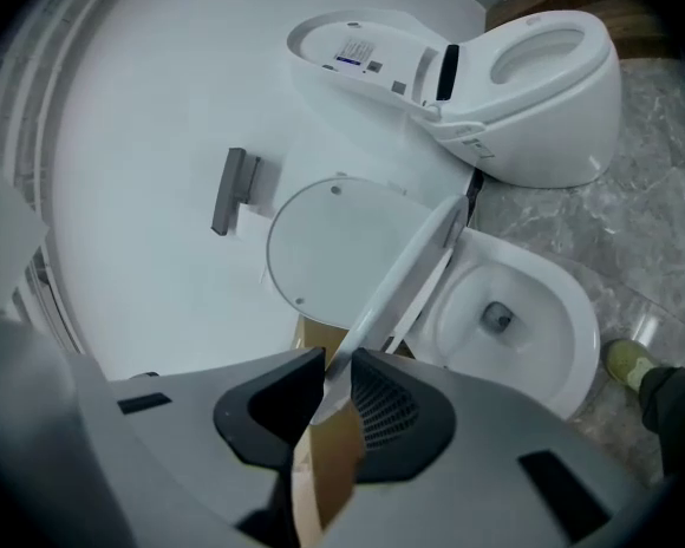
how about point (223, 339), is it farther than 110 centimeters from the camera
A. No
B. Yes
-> A
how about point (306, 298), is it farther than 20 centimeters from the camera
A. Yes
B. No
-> A
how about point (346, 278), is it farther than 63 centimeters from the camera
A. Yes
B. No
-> B
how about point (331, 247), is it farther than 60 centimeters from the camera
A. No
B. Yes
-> A
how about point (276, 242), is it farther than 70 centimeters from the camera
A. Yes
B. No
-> B
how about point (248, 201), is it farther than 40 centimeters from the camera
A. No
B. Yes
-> B
